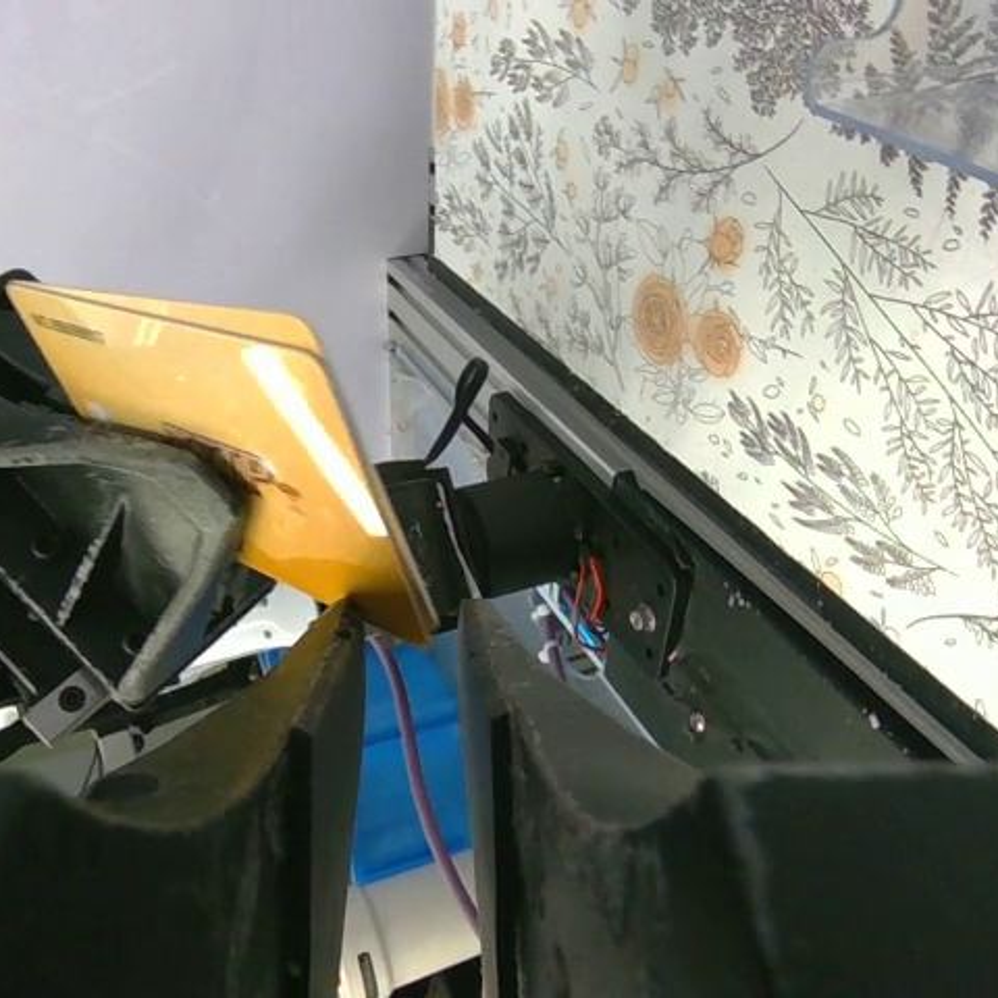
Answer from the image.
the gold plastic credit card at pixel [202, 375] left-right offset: 30 mm to the left
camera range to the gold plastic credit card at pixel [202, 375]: 130 mm
